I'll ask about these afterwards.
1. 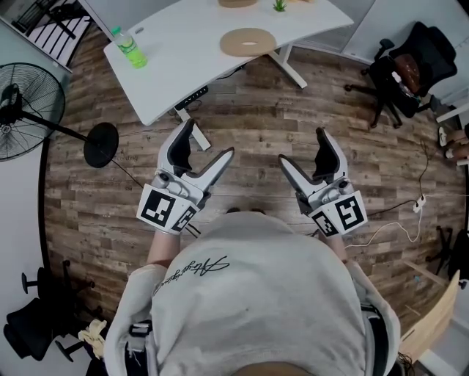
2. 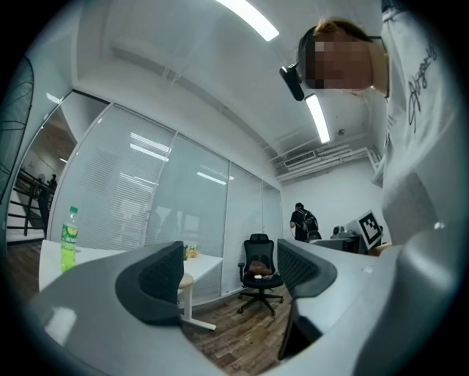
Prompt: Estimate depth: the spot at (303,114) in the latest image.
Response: 6.5 ft

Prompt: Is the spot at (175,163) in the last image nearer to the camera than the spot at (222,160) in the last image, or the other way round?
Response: The spot at (175,163) in the last image

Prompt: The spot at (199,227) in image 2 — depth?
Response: 4.5 ft

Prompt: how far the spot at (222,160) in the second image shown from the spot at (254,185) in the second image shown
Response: 3.2 ft

